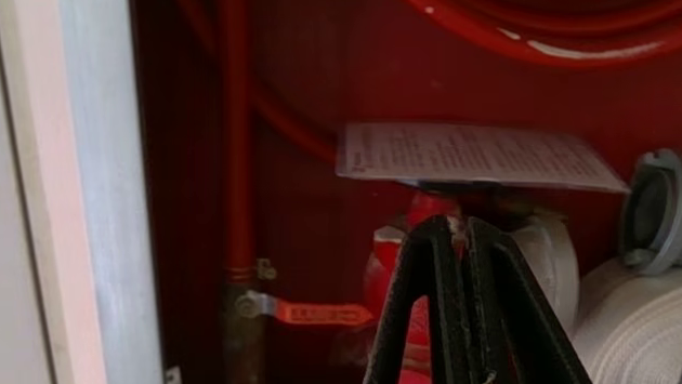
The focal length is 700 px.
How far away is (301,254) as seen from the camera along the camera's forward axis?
0.66 metres

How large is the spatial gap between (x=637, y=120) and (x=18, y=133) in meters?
0.55

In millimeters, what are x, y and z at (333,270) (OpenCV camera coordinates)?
(-5, 75, 665)

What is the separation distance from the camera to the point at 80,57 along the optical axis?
421mm

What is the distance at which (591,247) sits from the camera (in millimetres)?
656

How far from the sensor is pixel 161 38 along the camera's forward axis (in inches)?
22.34

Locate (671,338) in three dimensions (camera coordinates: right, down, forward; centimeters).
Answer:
(28.2, 12.4, 57.1)

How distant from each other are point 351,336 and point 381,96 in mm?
221

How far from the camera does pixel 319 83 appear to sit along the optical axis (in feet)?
1.99

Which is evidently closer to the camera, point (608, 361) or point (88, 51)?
point (88, 51)

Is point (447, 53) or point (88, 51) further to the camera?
point (447, 53)

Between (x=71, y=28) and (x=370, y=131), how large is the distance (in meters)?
0.24

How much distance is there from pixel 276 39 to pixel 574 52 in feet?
0.77

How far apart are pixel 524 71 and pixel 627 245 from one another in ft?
0.59

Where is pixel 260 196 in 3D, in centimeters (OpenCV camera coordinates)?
(-6.8, 0.5, 62.9)

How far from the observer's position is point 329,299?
0.67 meters

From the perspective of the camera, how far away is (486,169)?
0.49 m

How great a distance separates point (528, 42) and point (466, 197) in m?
0.14

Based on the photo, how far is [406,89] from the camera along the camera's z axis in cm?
61.2

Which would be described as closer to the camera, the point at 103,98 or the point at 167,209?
the point at 103,98

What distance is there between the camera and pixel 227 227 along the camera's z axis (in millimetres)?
561
